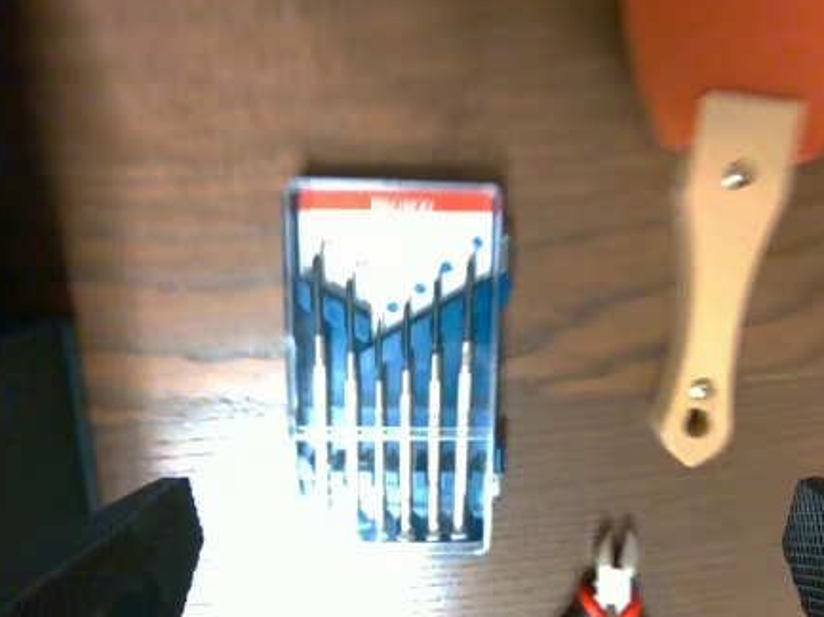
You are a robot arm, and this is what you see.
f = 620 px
What left/right and up/down correction puts the pliers at <609, 600> dead ahead of the jaws (cm)?
4.8 centimetres to the right, 13.8 centimetres down

distance from camera to the screwdriver at <406, 330> (cm)?
approximately 21.7 centimetres

Check whether the end effector's approach axis comes within 2 centimetres of the screwdriver at <406, 330>. True or false?
false

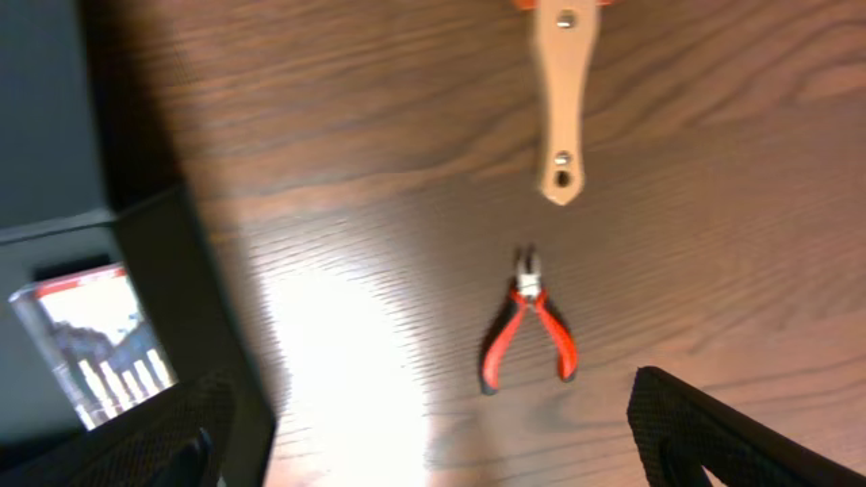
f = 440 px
What left/right and up/down correction puts the beige tool handle at <575, 34> dead ahead of the jaws (cm)?
7.8 centimetres to the right, 7.5 centimetres up

distance from camera to the beige tool handle at <575, 34> (cm)?
approximately 23.7 centimetres

